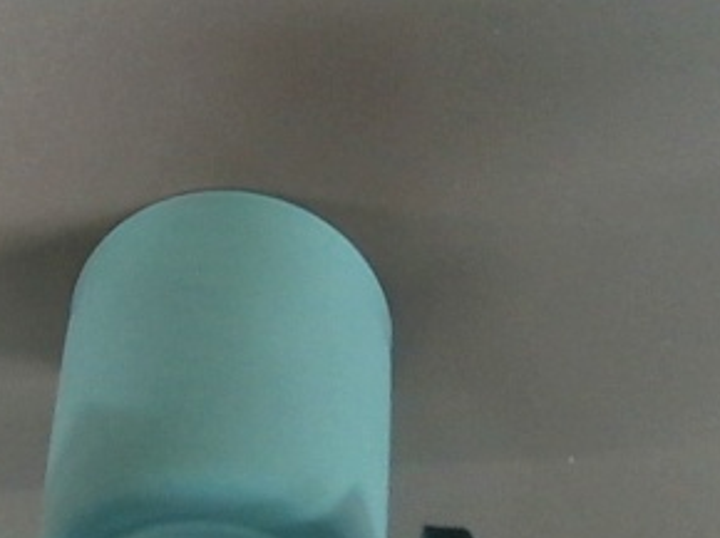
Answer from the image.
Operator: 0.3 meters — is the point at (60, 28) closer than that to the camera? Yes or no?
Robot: Yes.
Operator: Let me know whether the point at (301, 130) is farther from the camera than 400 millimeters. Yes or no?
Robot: No.
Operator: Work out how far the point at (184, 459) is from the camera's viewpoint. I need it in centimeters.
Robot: From the viewpoint of this photo, the point at (184, 459) is 14.6 centimeters away.
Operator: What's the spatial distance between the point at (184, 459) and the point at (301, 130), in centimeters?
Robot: The direct distance between the point at (184, 459) and the point at (301, 130) works out to 8.3 centimeters.
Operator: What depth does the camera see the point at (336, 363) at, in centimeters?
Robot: The distance between the lens and the point at (336, 363) is 18.0 centimeters.
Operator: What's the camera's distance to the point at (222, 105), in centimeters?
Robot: The estimated depth of the point at (222, 105) from the camera is 19.9 centimeters.
